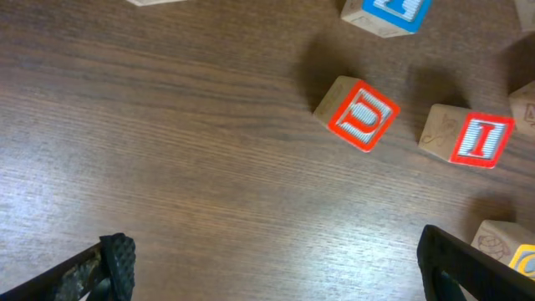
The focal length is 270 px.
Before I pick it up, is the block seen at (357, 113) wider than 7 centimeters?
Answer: no
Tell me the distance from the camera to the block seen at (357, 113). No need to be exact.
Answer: approx. 14 centimeters
